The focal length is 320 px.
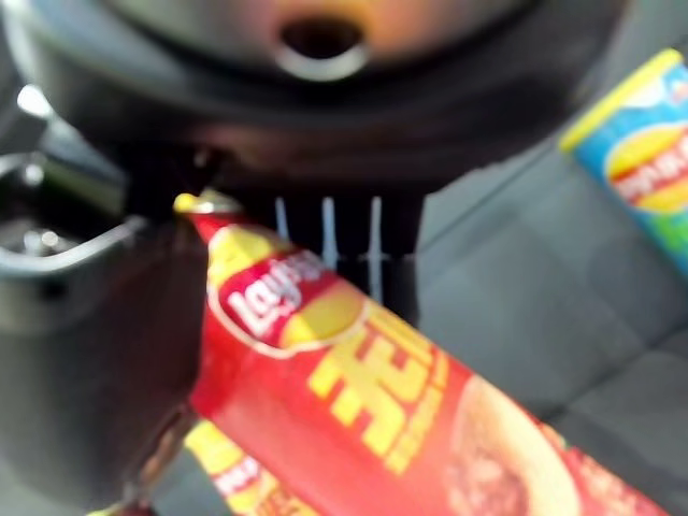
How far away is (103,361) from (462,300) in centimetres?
35.1

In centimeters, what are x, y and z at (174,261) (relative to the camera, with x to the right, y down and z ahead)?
(-3.7, -0.2, 7.1)

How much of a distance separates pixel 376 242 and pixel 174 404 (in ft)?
0.30

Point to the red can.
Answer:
(355, 399)

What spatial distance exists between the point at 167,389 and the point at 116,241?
0.04 meters

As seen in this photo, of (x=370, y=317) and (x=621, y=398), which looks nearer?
(x=370, y=317)

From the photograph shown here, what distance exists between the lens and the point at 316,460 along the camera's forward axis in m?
0.08

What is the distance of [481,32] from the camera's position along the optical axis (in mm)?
42

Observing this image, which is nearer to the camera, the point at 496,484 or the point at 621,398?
the point at 496,484

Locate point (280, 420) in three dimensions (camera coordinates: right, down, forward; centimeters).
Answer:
(-1.6, 4.0, 8.5)

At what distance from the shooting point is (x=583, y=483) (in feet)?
0.27

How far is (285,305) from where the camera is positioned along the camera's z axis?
3.58 inches

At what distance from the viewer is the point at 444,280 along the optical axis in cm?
37.3

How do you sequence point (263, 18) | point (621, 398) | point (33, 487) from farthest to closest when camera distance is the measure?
point (621, 398)
point (33, 487)
point (263, 18)

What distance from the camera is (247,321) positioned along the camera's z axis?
0.289 feet

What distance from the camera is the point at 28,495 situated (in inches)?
3.28

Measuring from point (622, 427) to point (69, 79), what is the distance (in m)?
0.42

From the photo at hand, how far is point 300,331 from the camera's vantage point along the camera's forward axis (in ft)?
0.29
